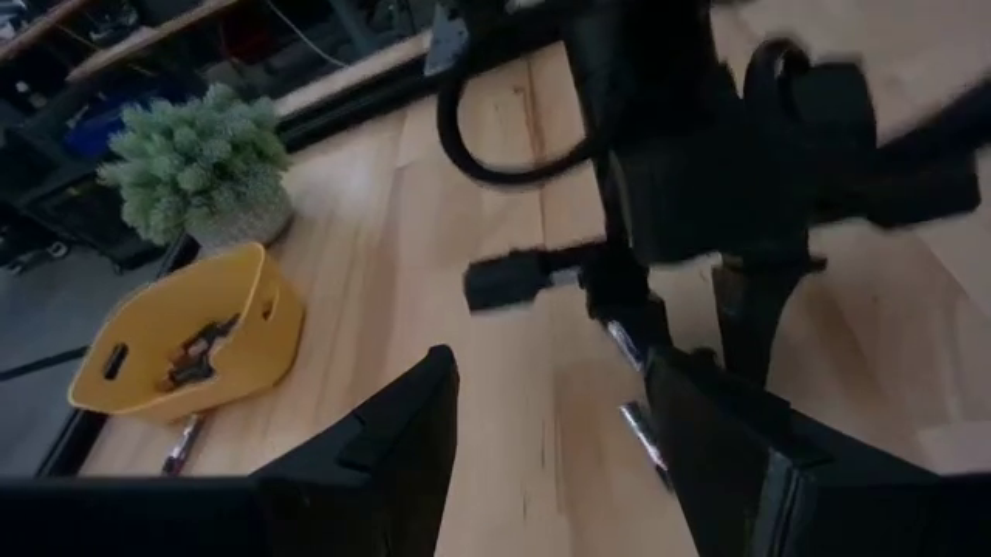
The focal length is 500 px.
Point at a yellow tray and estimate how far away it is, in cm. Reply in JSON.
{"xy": [233, 285], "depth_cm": 39.2}
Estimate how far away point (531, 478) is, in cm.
23.9
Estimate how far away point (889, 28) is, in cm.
32.9
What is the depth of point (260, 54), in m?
3.215
